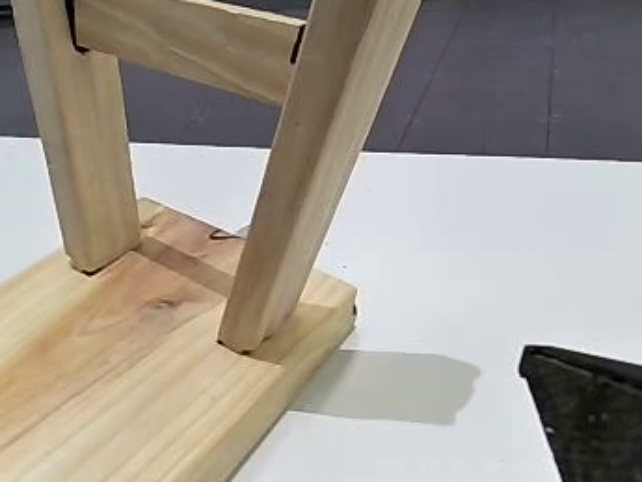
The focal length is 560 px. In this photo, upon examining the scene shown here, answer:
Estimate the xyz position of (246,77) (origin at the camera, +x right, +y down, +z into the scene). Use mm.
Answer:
(-27, -56, 204)

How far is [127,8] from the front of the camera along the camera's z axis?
216 mm

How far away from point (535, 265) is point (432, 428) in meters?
0.128

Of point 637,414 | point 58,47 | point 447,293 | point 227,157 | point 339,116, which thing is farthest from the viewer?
point 227,157

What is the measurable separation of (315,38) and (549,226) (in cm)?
22.3

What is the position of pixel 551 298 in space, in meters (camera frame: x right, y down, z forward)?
(0.111, 0.029, 0.288)

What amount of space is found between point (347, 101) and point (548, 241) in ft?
0.647

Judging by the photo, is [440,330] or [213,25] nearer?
[213,25]

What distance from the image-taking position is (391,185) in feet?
1.308

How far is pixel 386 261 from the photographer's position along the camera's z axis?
325 millimetres

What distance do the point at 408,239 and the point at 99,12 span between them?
20.1cm

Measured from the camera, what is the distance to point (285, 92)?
199mm

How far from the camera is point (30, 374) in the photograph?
8.85 inches

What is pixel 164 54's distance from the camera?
0.710ft

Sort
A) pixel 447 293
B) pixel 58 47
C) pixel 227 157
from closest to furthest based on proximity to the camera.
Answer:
pixel 58 47
pixel 447 293
pixel 227 157

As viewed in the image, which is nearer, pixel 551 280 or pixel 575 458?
pixel 575 458

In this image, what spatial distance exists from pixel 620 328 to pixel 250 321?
0.168 metres

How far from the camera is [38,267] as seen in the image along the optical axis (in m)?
0.292

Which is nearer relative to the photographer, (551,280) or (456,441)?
(456,441)

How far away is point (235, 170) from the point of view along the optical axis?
43.8 centimetres

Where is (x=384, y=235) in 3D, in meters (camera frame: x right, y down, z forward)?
(0.037, -0.002, 0.347)

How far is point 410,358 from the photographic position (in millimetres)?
258

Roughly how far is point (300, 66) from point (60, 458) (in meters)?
0.158
